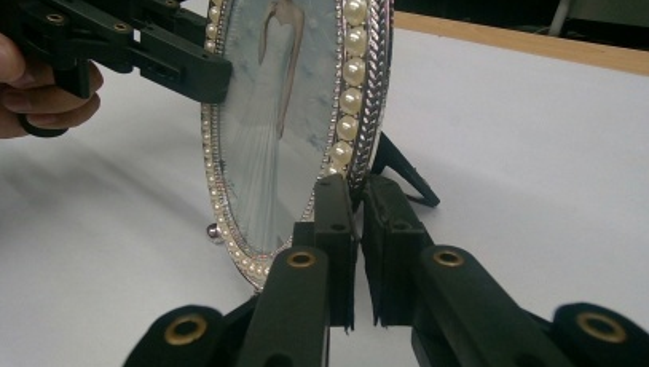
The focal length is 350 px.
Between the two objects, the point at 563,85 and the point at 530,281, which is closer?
the point at 530,281

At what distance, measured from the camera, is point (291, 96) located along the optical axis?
0.130m

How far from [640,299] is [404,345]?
0.380ft

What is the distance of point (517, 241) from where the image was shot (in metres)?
0.192

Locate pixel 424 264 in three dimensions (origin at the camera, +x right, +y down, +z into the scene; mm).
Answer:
(20, 16, 69)

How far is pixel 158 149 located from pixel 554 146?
0.297m

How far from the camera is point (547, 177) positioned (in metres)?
0.223

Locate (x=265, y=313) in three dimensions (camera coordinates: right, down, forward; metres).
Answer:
(-0.010, 0.021, 0.056)

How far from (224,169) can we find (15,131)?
5.63 inches

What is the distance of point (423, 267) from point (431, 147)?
0.649 feet

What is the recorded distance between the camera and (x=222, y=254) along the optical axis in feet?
0.659

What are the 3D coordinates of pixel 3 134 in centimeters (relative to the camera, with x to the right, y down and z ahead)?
(-19.5, -3.0, 21.0)

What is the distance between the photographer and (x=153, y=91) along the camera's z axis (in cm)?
34.4

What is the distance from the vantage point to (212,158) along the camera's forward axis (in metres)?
0.186

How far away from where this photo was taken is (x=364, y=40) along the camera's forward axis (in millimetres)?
92

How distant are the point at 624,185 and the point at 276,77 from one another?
0.223 meters

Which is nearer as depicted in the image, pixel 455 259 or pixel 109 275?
pixel 455 259

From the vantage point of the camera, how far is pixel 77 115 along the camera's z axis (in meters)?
0.205

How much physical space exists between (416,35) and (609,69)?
191mm

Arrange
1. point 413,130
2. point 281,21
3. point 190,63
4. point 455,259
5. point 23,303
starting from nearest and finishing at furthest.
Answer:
point 455,259
point 281,21
point 190,63
point 23,303
point 413,130

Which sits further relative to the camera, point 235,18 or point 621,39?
point 621,39

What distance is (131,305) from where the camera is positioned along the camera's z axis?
183 millimetres

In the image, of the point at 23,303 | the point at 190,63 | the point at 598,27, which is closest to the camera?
the point at 190,63
